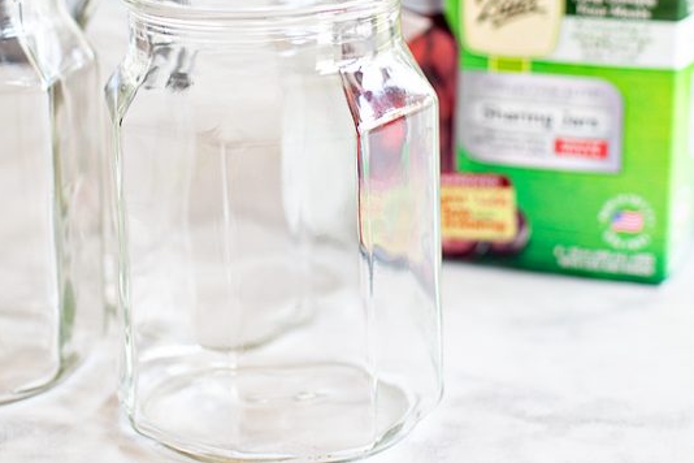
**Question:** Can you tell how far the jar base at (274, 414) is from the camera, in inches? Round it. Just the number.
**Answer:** 26

